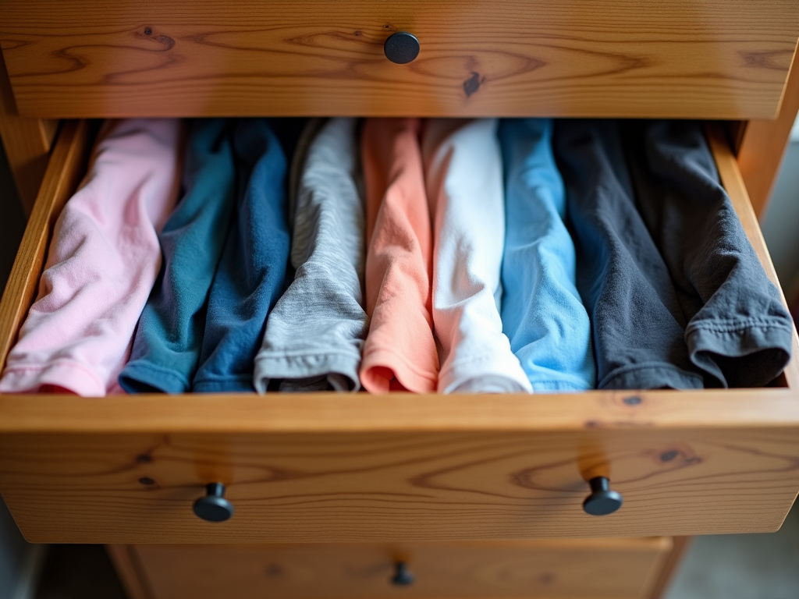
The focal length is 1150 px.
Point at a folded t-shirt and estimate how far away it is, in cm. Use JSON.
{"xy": [467, 257], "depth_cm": 100.5}
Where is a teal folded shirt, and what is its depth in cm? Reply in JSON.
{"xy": [186, 267], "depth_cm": 101.4}
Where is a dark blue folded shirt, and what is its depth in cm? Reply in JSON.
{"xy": [247, 263], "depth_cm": 102.4}
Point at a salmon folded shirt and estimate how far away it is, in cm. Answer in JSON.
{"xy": [396, 262], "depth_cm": 99.0}
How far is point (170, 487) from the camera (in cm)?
91.2
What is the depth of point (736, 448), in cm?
88.4
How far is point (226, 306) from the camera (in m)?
0.99
